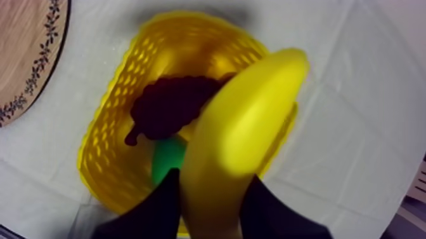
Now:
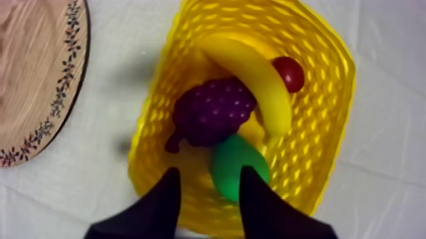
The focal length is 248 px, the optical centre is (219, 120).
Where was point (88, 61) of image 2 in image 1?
[63, 48]
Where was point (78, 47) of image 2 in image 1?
[56, 34]
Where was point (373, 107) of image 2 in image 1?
[323, 134]
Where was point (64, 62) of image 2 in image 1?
[42, 45]
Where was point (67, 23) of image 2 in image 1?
[49, 7]
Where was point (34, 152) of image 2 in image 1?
[7, 121]
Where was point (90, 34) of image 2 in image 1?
[69, 23]
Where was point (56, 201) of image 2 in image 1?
[21, 164]
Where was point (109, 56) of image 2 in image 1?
[83, 46]
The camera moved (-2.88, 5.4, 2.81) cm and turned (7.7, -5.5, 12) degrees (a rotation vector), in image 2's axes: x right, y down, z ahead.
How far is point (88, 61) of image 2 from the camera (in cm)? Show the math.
In image 1: (63, 48)
Lens distortion: too large to triangulate
Depth by eye ~ 25.9 cm
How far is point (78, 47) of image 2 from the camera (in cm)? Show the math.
In image 1: (56, 34)
Lens distortion: too large to triangulate
Depth by eye ~ 24.5 cm
